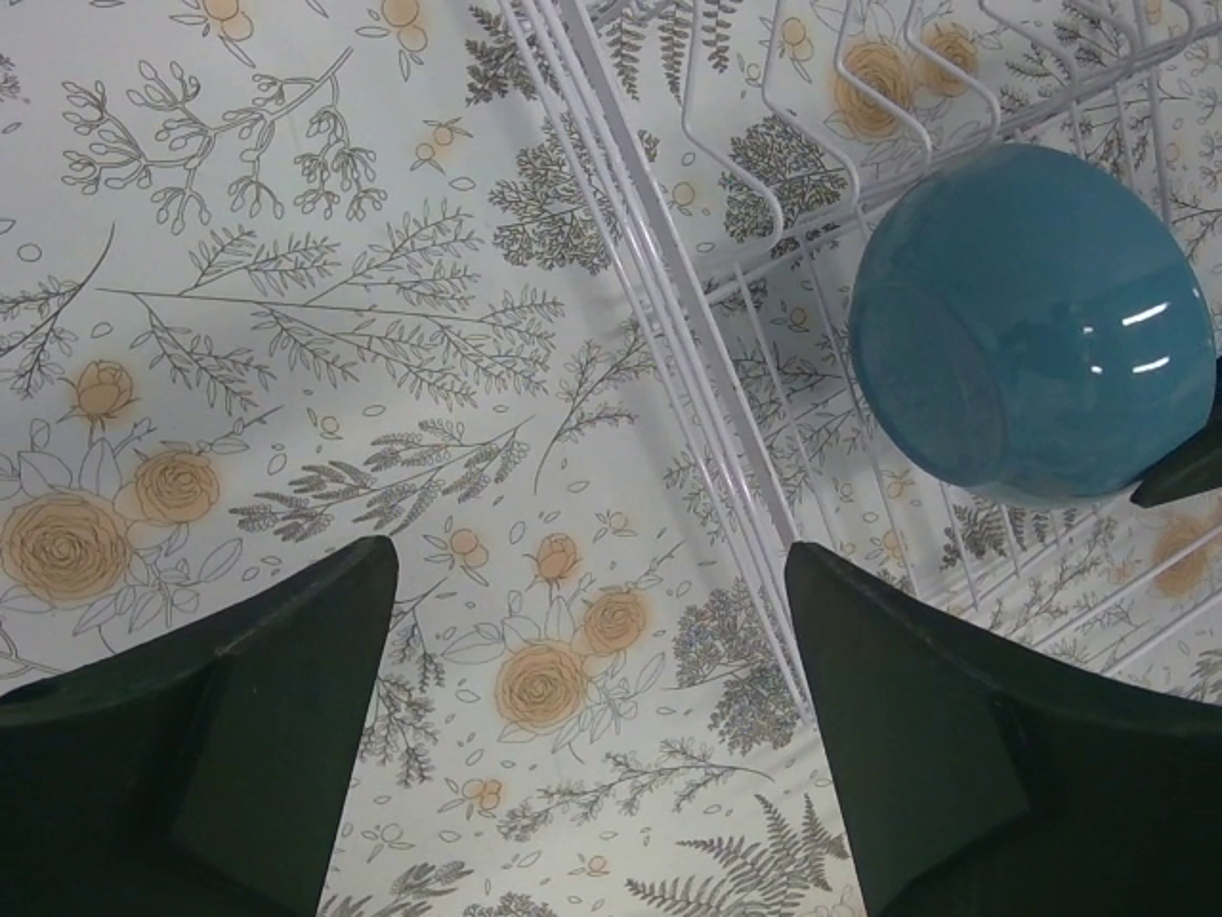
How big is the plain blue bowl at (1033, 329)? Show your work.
Physical size ≈ 10.1 cm
Edge pixels: (913, 190), (1141, 472)
Size in the image = √((1141 − 913)² + (472 − 190)²) = 363 px
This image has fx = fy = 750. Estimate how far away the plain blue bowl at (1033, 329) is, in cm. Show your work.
Distance = focal length × physical size / size in the image = 750 × 10.1 / 363 = 20.9 cm
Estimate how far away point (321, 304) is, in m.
0.267
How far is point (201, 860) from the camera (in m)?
0.079
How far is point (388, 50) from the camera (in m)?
0.260
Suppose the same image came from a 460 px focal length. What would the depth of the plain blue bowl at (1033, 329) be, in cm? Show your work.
Distance = focal length × physical size / size in the image = 460 × 10.1 / 363 = 12.8 cm
